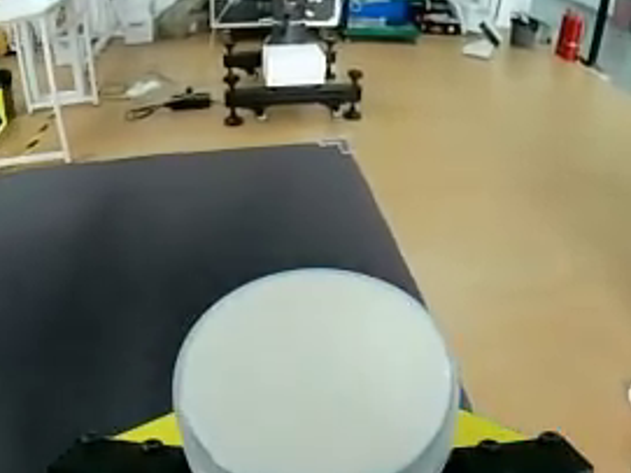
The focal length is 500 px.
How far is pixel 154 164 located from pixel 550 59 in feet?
12.962

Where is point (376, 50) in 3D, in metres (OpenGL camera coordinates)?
(0.433, 1.365, -3.414)

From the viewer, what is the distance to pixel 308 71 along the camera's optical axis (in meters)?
2.340

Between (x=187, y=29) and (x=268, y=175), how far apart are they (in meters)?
3.539

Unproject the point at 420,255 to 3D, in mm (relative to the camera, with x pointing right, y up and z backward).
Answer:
(358, -65, -1667)

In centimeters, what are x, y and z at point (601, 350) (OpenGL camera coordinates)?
(87.6, -35.9, -130.7)

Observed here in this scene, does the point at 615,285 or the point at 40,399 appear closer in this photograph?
the point at 40,399

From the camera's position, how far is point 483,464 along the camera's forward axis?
77mm

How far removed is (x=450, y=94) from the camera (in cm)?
280.8

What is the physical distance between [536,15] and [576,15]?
2.333 ft

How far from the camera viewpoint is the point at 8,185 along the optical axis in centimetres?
53.0

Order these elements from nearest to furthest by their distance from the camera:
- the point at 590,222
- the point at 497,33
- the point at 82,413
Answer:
the point at 82,413 → the point at 590,222 → the point at 497,33

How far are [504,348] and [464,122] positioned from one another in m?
1.523

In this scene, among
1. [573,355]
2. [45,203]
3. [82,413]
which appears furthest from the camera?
[573,355]

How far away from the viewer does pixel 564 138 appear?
2.432 m

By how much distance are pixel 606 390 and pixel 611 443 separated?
0.613 feet

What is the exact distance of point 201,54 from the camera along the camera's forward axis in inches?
126.99

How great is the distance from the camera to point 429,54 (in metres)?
3.379

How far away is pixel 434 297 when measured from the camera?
1.512 metres

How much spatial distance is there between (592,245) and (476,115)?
1.136m

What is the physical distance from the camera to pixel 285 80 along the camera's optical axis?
92.14 inches

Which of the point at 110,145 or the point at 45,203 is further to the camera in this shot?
the point at 110,145

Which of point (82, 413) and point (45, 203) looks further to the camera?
point (45, 203)
